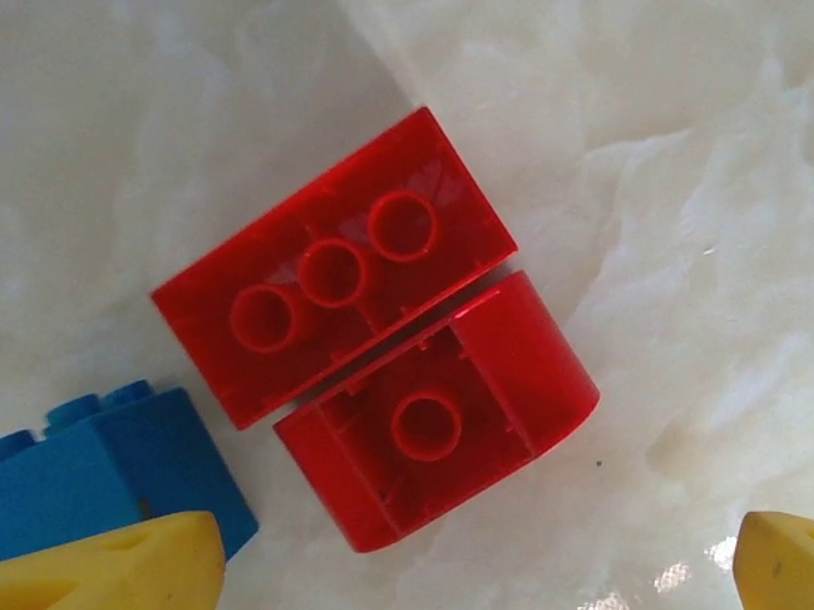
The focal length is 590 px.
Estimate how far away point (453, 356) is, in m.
0.11
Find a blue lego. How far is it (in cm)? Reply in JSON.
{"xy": [124, 457], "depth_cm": 10.7}
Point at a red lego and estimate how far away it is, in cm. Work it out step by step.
Position in the image: (462, 405)
Edges: (320, 494), (564, 341)
Span in pixels = sqrt((564 - 320)^2 + (494 - 341)^2) = 288 px
Physical span: about 5.7 cm
Depth = focal length * physical span / span in pixels = 590 * 5.7 / 288 = 11.7 cm
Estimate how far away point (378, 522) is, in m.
0.11
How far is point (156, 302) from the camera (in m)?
0.11
